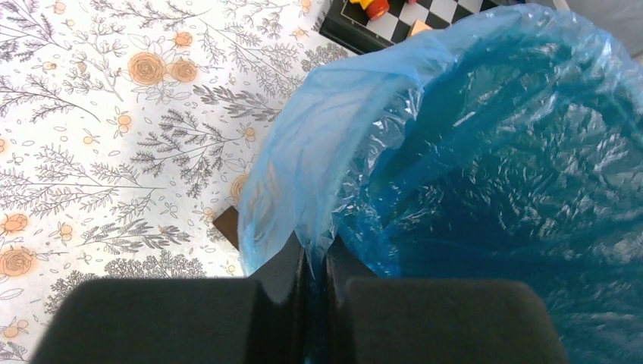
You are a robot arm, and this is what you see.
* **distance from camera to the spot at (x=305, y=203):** 12 cm.
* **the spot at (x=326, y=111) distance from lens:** 14 cm.
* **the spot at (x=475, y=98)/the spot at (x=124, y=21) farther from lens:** The spot at (x=124, y=21).
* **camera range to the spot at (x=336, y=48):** 44 cm.
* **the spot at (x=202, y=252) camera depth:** 37 cm.
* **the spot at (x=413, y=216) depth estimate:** 27 cm.
